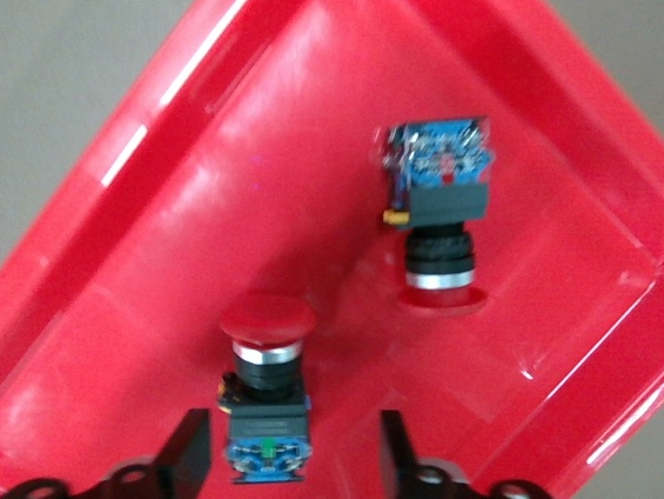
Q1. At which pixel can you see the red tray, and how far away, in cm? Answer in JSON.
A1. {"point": [121, 207], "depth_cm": 18.0}

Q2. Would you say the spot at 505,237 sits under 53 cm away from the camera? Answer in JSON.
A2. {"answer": true}

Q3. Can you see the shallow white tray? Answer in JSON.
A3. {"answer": false}

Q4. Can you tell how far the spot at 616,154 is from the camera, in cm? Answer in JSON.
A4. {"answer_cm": 19.0}

